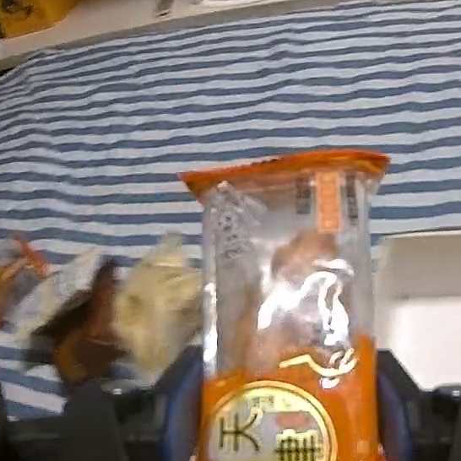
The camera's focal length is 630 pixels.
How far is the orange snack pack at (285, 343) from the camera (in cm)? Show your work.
Actual span ≈ 3.3 cm
Edge pixels: (206, 344), (374, 342)
Apparent span = √((374 - 206)² + (344 - 342)²) = 168 px
Depth = focal length · actual span / apparent span = 630 · 3.3 / 168 = 12.4 cm
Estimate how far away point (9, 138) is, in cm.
58.8
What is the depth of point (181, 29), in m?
0.68
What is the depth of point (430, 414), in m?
0.10
